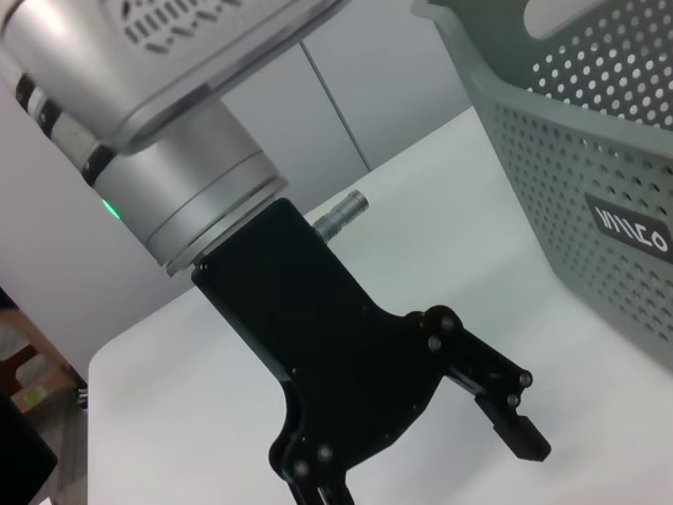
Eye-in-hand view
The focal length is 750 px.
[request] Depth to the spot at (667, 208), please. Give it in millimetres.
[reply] 275 mm
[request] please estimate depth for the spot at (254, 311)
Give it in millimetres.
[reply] 264 mm
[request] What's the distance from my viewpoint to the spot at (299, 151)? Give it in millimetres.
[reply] 784 mm
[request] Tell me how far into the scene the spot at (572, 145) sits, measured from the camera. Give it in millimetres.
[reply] 318 mm
